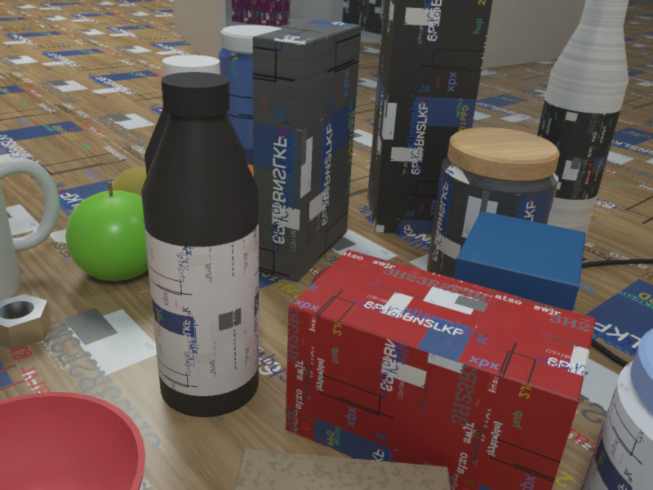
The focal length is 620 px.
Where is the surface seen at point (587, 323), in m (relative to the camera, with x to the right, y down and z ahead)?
(0.122, 0.037, 0.292)

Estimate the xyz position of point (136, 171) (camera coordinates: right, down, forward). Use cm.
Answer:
(-15.0, -5.9, 49.4)

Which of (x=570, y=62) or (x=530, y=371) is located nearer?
(x=530, y=371)

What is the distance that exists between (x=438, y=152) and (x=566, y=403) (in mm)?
298

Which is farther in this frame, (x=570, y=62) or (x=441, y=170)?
(x=570, y=62)

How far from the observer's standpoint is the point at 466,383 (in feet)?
0.870

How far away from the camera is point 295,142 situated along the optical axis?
415 millimetres

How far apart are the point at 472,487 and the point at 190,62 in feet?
0.833

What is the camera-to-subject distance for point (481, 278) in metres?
0.335

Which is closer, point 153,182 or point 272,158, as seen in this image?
point 153,182

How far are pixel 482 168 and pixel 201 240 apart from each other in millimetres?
203

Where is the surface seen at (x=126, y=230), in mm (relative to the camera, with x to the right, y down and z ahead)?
(-136, -10, 421)

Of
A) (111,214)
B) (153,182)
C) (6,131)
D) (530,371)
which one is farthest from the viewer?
(6,131)

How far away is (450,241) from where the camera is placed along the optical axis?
1.429 feet

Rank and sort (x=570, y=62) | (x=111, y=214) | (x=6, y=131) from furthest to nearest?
(x=6, y=131), (x=570, y=62), (x=111, y=214)

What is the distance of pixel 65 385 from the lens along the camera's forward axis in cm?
35.3

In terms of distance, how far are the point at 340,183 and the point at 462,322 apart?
233mm

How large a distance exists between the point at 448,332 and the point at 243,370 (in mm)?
116

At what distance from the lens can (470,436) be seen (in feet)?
0.905

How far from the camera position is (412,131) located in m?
0.502

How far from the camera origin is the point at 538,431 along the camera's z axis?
25.9 cm

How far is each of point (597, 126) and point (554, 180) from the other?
0.116 meters

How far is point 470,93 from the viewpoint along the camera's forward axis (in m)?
0.489
